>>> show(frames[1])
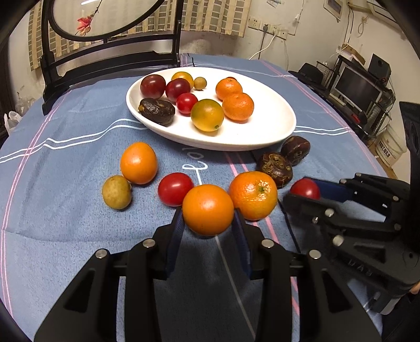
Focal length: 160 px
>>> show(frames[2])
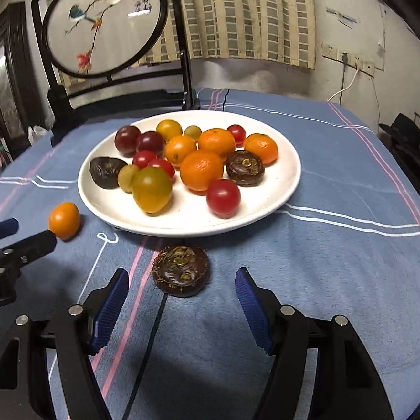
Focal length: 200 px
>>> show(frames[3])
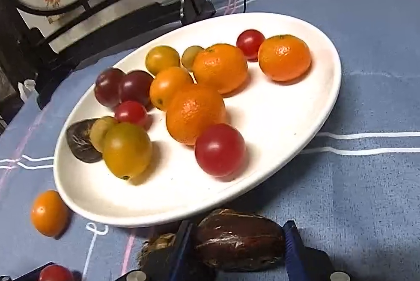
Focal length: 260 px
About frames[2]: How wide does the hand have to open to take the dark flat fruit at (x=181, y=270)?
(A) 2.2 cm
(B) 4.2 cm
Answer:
B
